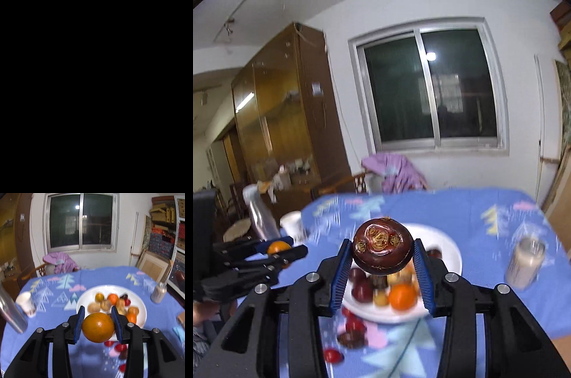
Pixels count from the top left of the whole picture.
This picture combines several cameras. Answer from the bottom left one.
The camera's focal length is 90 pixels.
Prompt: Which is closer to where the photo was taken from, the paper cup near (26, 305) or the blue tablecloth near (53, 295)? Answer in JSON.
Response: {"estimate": "paper cup"}

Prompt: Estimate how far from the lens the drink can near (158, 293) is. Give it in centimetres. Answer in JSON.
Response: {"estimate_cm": 31.5}

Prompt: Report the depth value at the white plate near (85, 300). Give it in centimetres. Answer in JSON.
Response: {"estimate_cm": 34.2}

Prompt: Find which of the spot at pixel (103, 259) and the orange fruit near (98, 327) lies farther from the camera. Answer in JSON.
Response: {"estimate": "spot at pixel (103, 259)"}

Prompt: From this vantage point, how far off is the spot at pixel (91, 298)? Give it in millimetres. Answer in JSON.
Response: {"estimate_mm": 364}

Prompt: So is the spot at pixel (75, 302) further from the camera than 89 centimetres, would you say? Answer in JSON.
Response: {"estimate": false}

